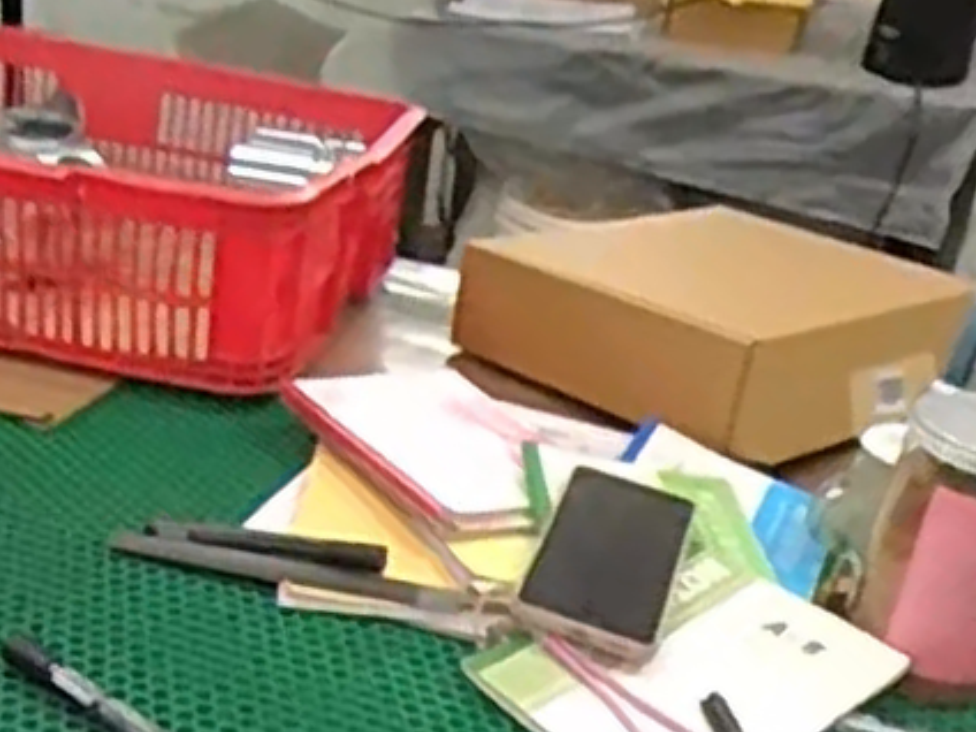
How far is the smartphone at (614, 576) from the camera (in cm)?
81.7
